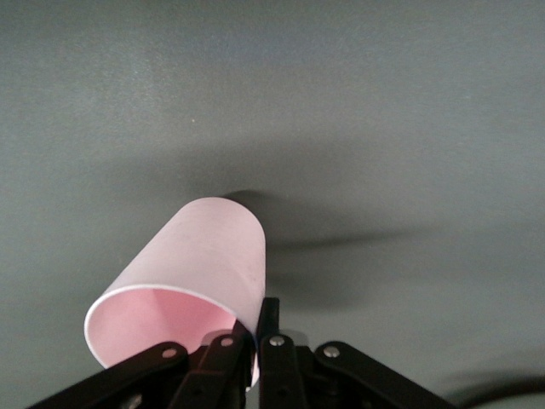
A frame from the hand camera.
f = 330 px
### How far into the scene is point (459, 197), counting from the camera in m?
approx. 0.188 m

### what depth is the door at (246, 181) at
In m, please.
not in frame

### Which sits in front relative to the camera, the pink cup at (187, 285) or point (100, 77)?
the pink cup at (187, 285)

